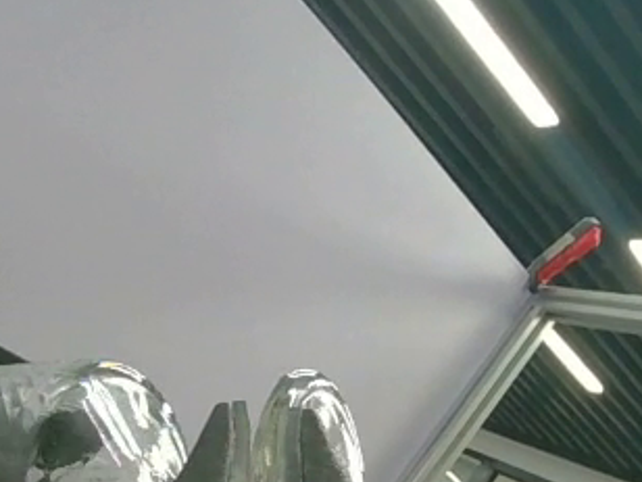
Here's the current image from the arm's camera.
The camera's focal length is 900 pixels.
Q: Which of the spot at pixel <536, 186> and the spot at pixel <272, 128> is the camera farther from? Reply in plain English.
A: The more distant is the spot at pixel <536, 186>.
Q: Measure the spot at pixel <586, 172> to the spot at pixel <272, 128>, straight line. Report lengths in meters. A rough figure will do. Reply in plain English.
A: About 2.5 m, straight-line.
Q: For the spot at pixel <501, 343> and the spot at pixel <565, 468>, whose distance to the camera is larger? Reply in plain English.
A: That would be the spot at pixel <565, 468>.
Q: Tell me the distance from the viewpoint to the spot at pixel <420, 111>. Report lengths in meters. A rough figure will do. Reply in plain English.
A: It's about 3.6 m away.
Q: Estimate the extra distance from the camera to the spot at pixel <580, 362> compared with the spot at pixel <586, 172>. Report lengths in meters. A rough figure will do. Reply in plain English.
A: The spot at pixel <580, 362> is 1.3 m farther back.
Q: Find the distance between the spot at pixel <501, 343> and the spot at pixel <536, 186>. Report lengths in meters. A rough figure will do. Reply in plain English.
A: About 2.5 m, straight-line.
